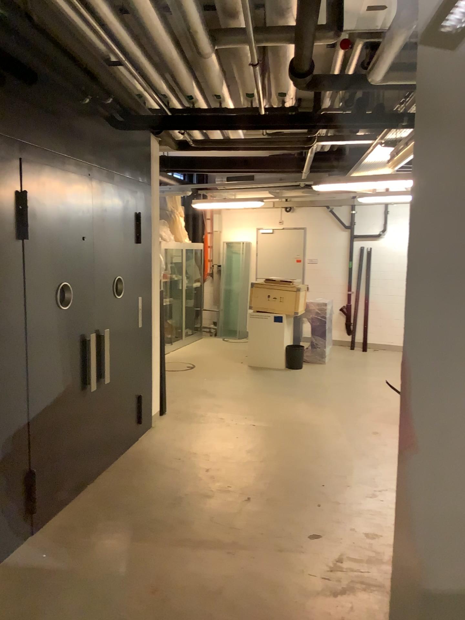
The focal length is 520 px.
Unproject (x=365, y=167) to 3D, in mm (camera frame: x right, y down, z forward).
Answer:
(586, -595, 2254)

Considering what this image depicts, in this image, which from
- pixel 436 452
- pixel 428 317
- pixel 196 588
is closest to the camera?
pixel 196 588

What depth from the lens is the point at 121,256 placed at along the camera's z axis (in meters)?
4.68

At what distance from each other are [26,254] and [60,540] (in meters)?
1.92

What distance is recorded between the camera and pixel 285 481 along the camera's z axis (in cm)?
415

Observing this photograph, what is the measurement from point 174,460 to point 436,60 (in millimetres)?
4227

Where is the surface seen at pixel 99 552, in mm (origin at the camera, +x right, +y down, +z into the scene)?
(-814, 1532, 3174)

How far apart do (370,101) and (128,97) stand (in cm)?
108

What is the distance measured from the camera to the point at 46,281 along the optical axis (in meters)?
2.67

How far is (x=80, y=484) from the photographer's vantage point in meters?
3.98

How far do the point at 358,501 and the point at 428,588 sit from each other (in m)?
3.34

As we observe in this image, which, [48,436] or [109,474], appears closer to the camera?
[48,436]

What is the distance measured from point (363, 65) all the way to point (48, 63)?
4.79 ft

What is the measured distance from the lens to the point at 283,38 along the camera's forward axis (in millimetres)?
2691

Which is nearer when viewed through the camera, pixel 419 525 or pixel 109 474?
pixel 419 525

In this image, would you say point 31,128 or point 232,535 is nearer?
point 31,128

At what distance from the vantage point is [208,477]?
13.8ft

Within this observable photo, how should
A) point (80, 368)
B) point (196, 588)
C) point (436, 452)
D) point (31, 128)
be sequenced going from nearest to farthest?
1. point (196, 588)
2. point (436, 452)
3. point (31, 128)
4. point (80, 368)

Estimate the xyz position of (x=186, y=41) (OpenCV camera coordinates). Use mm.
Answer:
(-247, -1439, 2834)

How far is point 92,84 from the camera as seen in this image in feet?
7.75

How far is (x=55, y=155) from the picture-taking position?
2373 millimetres

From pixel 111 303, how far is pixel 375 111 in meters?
2.99

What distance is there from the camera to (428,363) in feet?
2.60
